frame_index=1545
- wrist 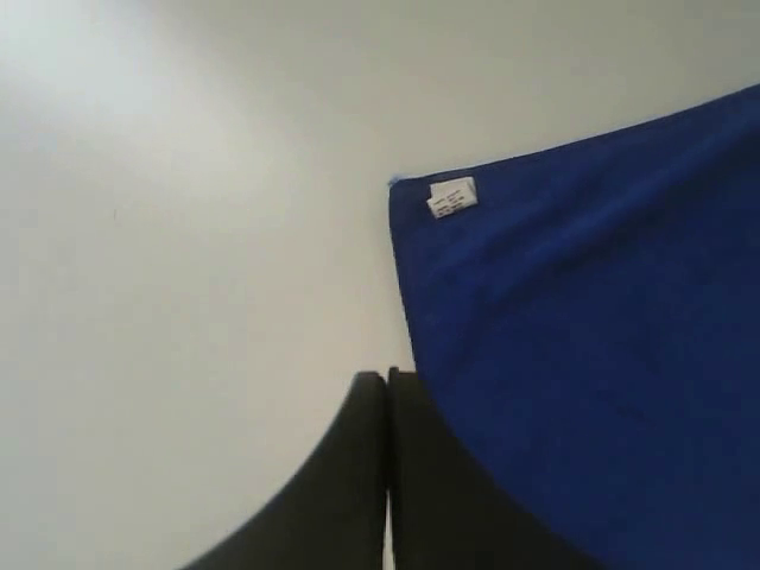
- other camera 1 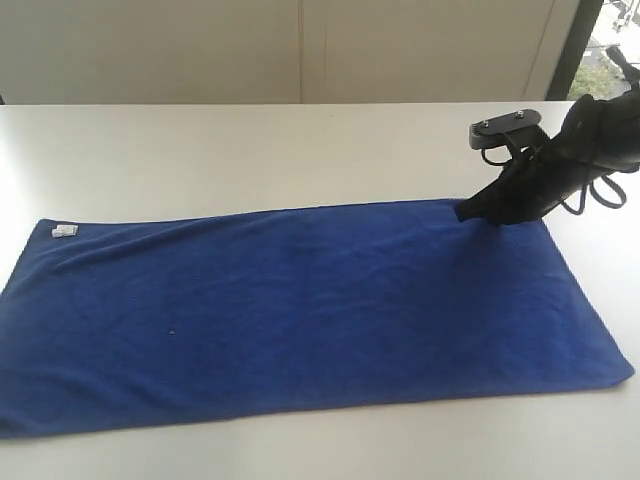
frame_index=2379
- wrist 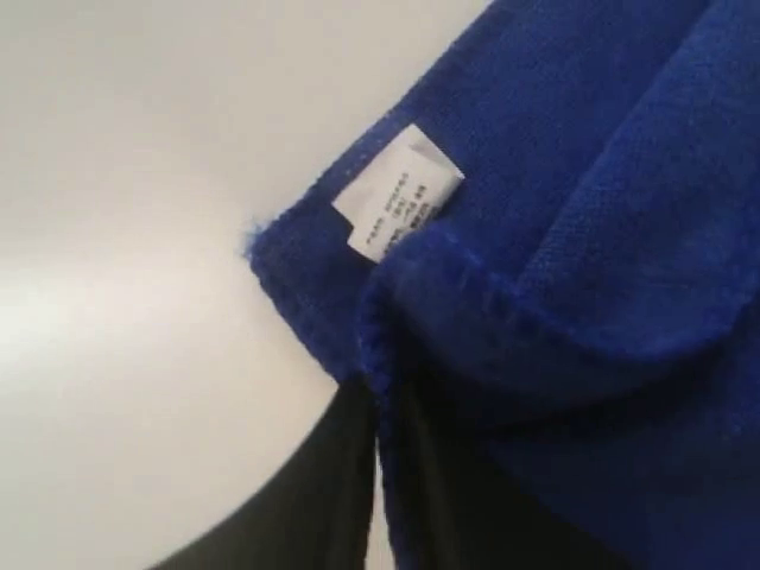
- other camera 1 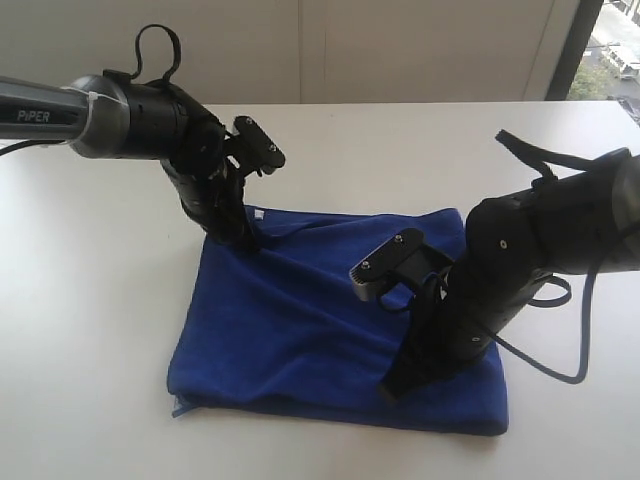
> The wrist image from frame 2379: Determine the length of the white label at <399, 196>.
roughly 0.030m
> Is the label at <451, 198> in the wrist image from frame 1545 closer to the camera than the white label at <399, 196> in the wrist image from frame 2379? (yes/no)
no
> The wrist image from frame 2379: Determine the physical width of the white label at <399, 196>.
roughly 0.019m
